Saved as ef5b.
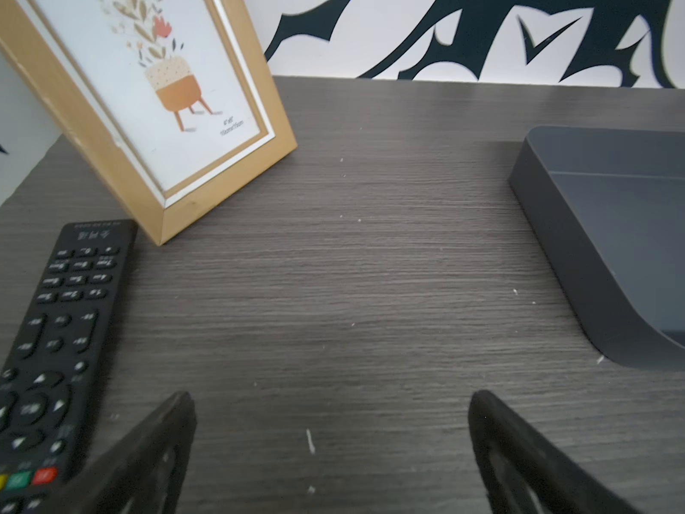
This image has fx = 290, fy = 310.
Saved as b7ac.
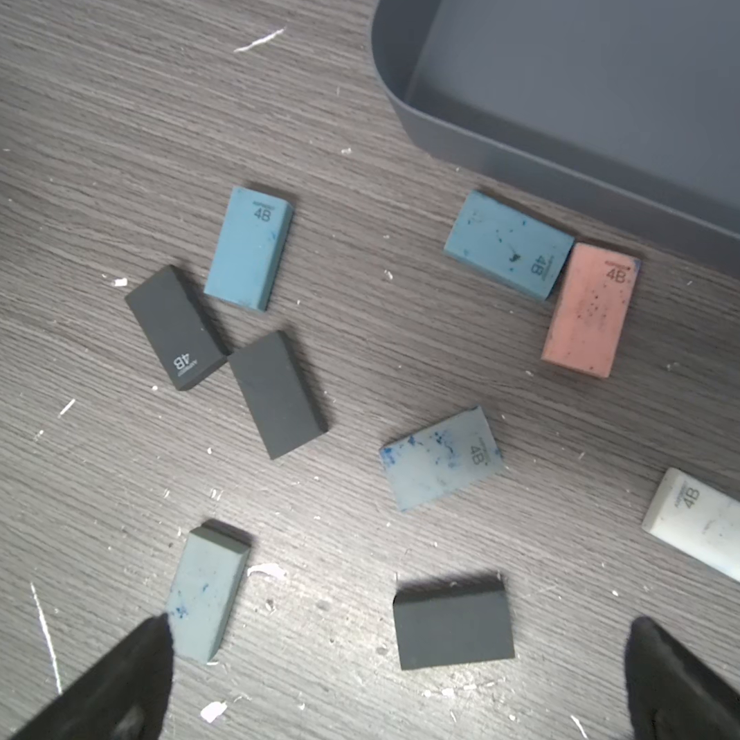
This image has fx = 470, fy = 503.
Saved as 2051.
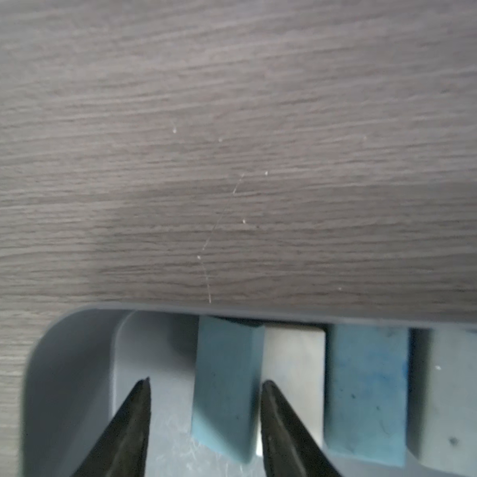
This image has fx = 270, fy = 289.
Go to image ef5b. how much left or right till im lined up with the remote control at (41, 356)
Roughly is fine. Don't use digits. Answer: Fifteen centimetres to the left.
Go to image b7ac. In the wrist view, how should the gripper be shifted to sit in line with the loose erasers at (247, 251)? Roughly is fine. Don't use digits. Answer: Seven centimetres to the left, then four centimetres up.
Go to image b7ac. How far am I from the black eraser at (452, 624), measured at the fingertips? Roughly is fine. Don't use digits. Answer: Nine centimetres.
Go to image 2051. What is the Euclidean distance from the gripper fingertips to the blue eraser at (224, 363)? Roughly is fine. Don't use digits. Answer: One centimetre.
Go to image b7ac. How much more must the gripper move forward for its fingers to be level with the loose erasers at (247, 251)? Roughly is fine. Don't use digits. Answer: Thirteen centimetres.
